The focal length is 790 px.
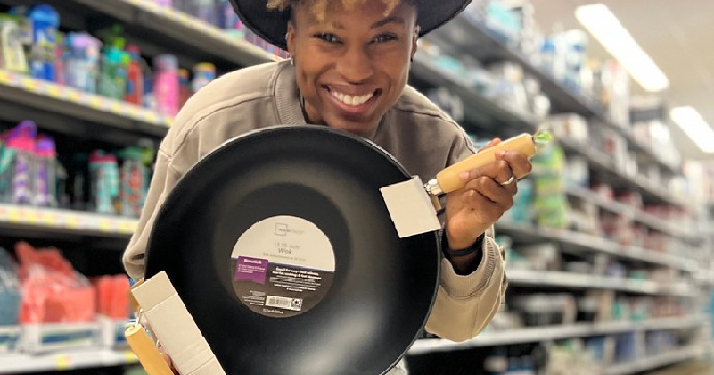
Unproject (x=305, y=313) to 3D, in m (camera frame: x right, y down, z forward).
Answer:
(-0.07, 0.17, 1.04)

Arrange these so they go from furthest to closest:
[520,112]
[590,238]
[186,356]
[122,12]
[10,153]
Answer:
[590,238] > [520,112] > [122,12] > [10,153] > [186,356]

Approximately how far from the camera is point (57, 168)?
2.51 meters

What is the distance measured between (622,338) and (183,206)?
6929 mm

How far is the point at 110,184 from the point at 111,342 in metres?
0.52

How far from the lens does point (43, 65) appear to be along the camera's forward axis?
233cm

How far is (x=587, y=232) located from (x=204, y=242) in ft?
18.1

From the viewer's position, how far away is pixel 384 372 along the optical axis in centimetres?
100

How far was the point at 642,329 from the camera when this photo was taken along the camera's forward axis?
7.77m

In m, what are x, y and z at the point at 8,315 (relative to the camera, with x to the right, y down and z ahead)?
(-0.97, 0.36, 2.12)

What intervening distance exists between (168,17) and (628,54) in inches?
295

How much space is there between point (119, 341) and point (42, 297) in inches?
12.3

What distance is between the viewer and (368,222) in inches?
41.7

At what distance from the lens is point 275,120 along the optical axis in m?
1.17

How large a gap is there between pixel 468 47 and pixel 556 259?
5.33ft

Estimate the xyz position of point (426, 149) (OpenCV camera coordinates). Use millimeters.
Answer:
(106, -58, 1221)

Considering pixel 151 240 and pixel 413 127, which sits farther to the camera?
pixel 413 127

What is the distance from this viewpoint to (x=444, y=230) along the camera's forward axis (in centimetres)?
109

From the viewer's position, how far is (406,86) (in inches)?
50.3

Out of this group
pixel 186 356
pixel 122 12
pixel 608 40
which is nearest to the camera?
pixel 186 356

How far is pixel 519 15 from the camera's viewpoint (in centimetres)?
547

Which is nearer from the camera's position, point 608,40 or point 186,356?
point 186,356

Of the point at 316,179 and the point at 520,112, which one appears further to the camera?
the point at 520,112
